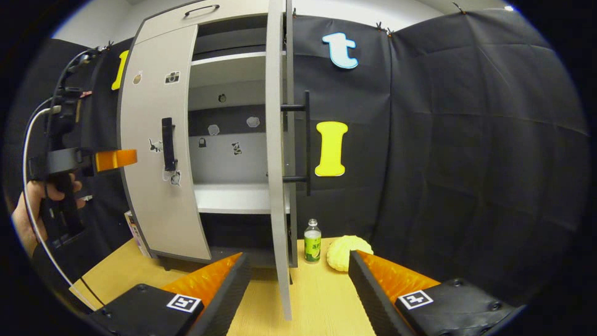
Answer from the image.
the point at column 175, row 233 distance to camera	0.48 m
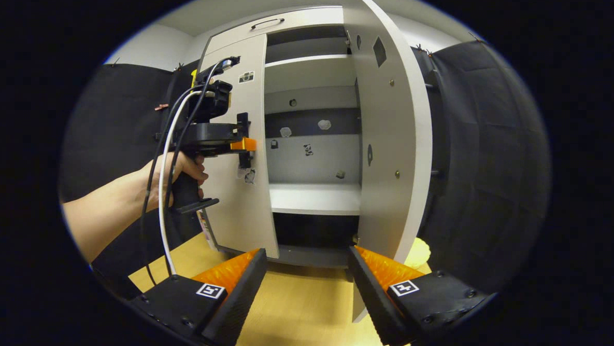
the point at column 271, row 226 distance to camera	0.43 m
